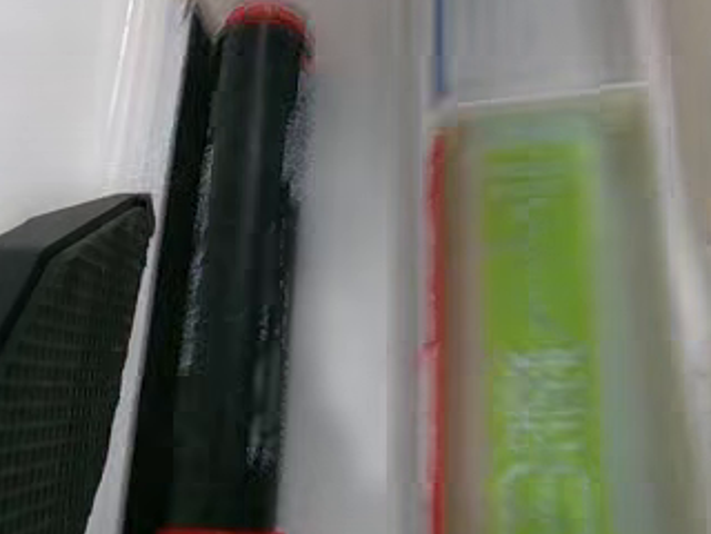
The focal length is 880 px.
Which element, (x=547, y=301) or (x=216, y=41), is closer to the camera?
(x=547, y=301)

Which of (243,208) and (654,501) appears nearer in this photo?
(654,501)

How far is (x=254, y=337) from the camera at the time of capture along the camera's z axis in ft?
0.52

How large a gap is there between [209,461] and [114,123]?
72 mm

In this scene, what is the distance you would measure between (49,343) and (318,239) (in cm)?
10.0

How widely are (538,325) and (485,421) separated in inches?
0.69

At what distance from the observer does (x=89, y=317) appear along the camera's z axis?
8.4 cm

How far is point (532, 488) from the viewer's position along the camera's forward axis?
137 mm

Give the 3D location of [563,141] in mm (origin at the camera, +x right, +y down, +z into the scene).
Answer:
(37, -23, 156)

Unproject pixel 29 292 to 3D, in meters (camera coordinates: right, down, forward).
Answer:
(-0.026, 0.002, 0.072)

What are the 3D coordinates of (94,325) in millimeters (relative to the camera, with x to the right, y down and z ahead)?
(-25, 5, 85)

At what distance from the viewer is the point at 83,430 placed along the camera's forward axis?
82mm

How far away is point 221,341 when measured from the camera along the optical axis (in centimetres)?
15.7

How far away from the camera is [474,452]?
0.14 meters

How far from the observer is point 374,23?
0.607ft

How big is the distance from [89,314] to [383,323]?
0.09 metres

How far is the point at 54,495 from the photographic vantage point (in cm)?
7.6

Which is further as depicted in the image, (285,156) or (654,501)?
(285,156)

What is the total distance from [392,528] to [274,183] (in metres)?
0.07

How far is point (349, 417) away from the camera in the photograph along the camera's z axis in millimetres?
159

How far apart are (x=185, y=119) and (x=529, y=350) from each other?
8.6cm
